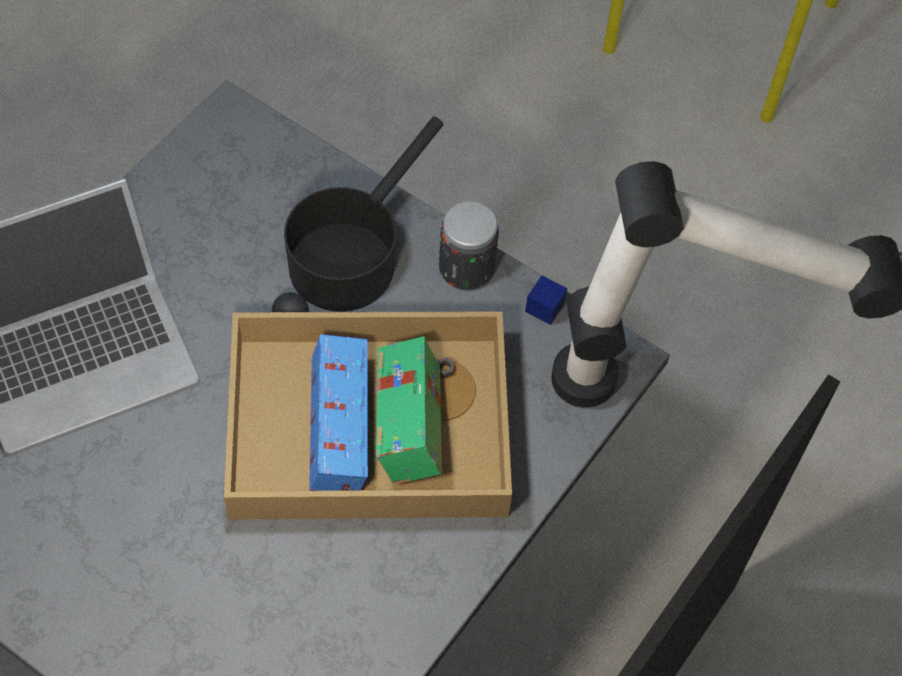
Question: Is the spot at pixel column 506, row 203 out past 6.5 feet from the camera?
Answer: Yep

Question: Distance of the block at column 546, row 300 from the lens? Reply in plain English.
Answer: The camera is 8.0 feet from the block at column 546, row 300.

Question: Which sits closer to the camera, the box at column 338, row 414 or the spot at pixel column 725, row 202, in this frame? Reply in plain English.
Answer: Pretty sure it's the box at column 338, row 414.

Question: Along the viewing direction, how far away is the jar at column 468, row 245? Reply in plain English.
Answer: Approximately 7.8 feet.

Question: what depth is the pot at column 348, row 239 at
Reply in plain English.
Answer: The camera is 8.3 feet from the pot at column 348, row 239.

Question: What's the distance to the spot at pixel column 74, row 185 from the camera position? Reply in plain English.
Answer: Approximately 10.9 feet.

